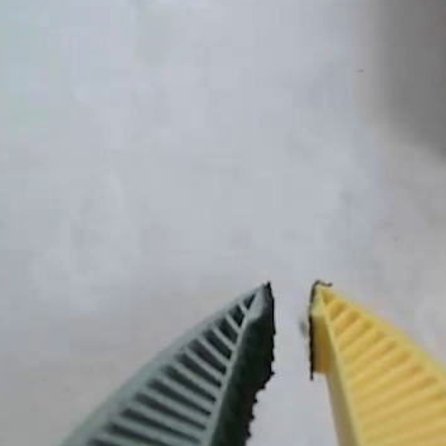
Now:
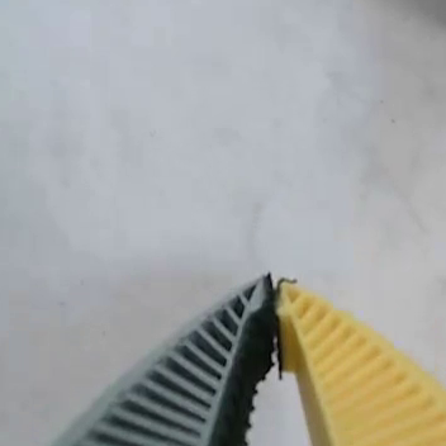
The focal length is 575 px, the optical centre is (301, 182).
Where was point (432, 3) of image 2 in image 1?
[437, 136]
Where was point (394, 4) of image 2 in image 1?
[403, 134]
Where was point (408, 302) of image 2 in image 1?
hidden
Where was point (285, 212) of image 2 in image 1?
[294, 315]
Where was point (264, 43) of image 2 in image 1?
[286, 158]
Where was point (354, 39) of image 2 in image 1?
[366, 162]
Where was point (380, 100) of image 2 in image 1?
[387, 218]
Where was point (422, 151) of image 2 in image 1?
[423, 268]
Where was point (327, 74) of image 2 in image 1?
[340, 190]
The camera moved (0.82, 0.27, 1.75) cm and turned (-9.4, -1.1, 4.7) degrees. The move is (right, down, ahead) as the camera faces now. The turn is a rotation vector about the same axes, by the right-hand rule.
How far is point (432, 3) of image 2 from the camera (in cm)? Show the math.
Match in image 1: (437, 136)
Lens distortion: small
With the camera's turn undone = (437, 136) rotated by (9.4, 1.1, -4.7) degrees = (445, 27)
Shift in y = 27 - 3 = 24 px
Pixels from centre = 27 - 182 = -155 px
Depth = (focal length * move down - pixels from centre * move ahead) / shift = (575 * 0.27 - (-155) * 1.75) / 24 = (155.25 - (-271.25)) / 24 = 426.5 / 24 = 17.8 cm
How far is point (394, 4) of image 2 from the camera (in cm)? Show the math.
Match in image 1: (403, 134)
Lens distortion: small
With the camera's turn undone = (403, 134) rotated by (9.4, 1.1, -4.7) degrees = (409, 27)
Shift in y = 27 - 4 = 23 px
Pixels from centre = 27 - 182 = -155 px
Depth = (focal length * move down - pixels from centre * move ahead) / shift = (575 * 0.27 - (-155) * 1.75) / 23 = (155.25 - (-271.25)) / 23 = 426.5 / 23 = 18.5 cm
